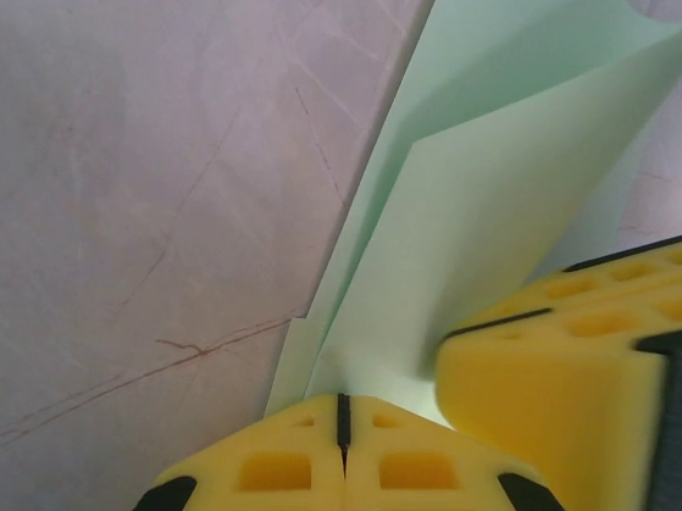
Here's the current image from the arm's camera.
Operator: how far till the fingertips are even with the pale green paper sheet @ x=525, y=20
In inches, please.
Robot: Approx. 1.7 in.
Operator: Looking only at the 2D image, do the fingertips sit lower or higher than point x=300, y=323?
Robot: In the 2D image, the fingertips appear lower than point x=300, y=323.
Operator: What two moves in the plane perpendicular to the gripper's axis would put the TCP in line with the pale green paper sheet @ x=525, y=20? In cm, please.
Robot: Go 3.9 cm right and 7.0 cm up.
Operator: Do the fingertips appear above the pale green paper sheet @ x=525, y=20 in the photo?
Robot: No.
